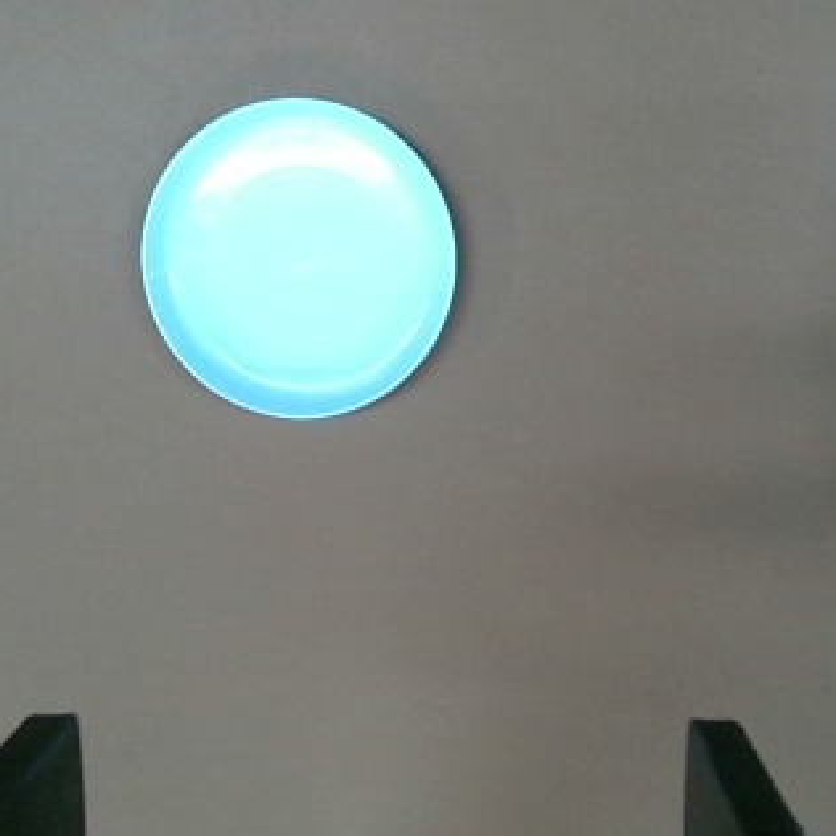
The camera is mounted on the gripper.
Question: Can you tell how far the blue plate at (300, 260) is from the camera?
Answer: 60.7 centimetres.

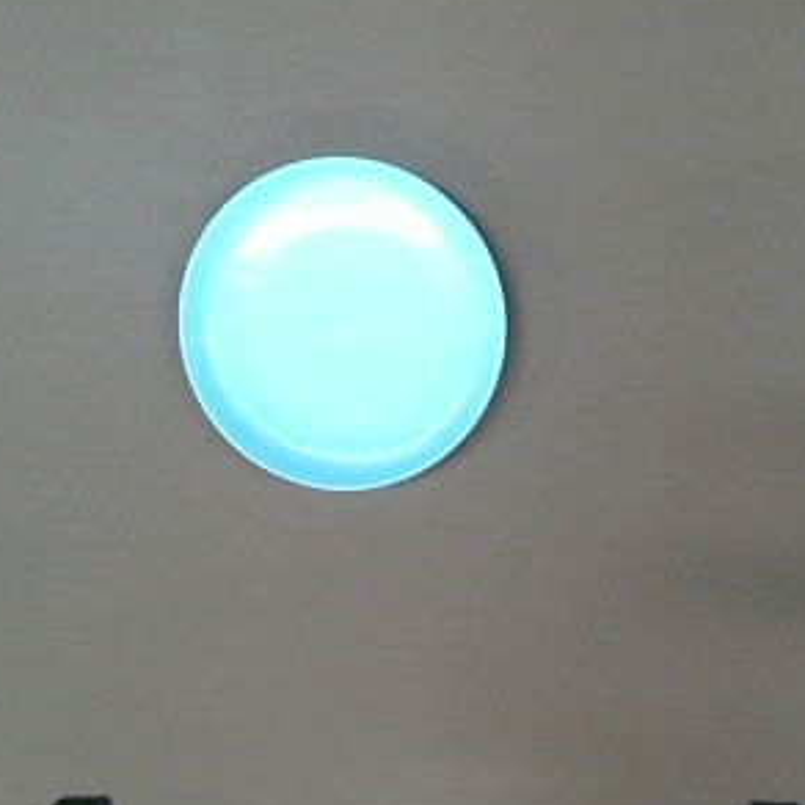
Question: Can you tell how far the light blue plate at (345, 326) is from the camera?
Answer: 60.8 centimetres.

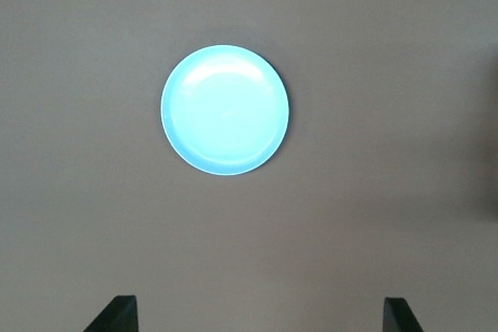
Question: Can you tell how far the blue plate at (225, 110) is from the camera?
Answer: 60.7 centimetres.

